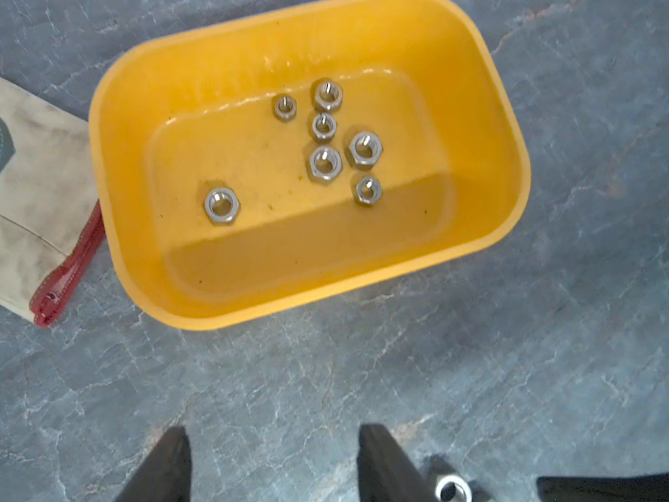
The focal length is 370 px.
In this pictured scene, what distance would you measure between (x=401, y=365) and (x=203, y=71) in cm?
23.3

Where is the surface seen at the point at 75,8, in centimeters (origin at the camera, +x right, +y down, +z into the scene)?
(-21.0, -18.5, 25.9)

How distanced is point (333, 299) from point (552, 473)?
181 mm

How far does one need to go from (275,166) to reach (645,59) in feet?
1.08

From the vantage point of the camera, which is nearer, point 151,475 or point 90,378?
point 151,475

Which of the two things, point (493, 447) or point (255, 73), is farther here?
point (493, 447)

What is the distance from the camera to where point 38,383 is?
0.713ft

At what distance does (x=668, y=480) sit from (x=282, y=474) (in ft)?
0.61

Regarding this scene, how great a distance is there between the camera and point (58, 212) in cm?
22.6

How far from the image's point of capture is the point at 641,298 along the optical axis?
0.32 metres

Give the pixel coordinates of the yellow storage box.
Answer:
(308, 287)

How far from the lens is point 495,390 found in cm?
28.4

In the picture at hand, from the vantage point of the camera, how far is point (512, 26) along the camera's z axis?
0.34 metres

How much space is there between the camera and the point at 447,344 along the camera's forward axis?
0.28m

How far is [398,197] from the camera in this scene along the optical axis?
28.8 centimetres

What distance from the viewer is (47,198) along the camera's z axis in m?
0.23

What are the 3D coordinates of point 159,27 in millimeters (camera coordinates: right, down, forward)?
(-142, -171, 272)
